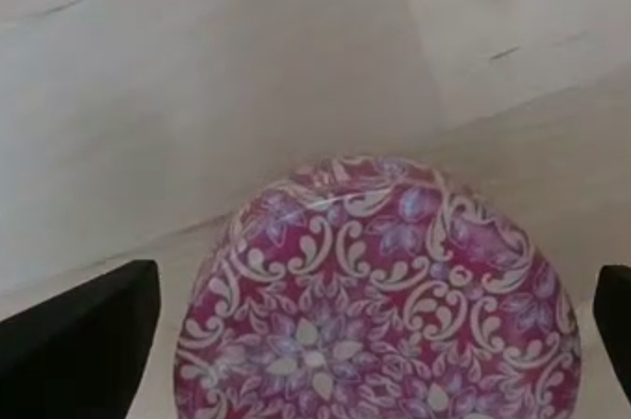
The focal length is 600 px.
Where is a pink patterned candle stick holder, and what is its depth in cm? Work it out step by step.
Location: (381, 336)
Opposite edges: (179, 334), (578, 334)
Size in the image = 578 − 179 = 399 px
Actual size ≈ 5.7 cm
Distance = focal length × actual size ÷ size in the image = 600 × 5.7 ÷ 399 = 8.6 cm
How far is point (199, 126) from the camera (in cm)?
11.3
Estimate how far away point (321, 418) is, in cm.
8.7
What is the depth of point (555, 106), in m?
0.117
